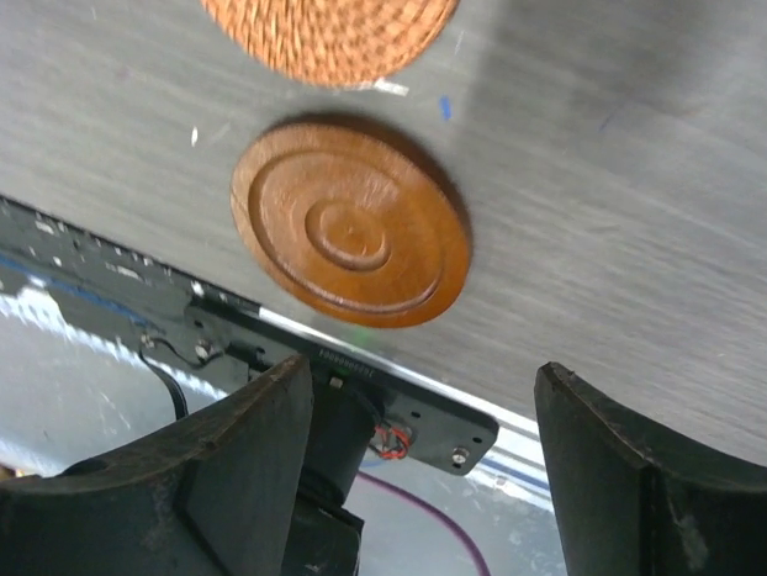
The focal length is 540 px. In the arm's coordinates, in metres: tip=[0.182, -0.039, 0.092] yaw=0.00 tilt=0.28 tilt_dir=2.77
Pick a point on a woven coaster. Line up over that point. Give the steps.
Woven coaster: at (332, 42)
Spot straight below the gripper: (482, 196)
Gap right in the image ≈ -0.054 m
Gap up in the image ≈ 0.056 m
Image right, in the arm's axes = (cos(yaw), sin(yaw)) = (cos(0.00), sin(0.00)) = (1.000, 0.000)
Image up, in the arm's axes = (-sin(yaw), cos(yaw)) = (0.000, 1.000)
Move = gap right * image right + gap up * image up = -0.054 * (1.000, 0.000) + 0.056 * (0.000, 1.000) = (-0.054, 0.056) m
Target = tip + move = (0.182, -0.039) + (-0.054, 0.056) = (0.128, 0.017) m
Length of the move = sqrt((-0.054)^2 + 0.056^2) = 0.078 m
Lined up before moving (within 0.02 m)? 0.078 >= 0.02, so no
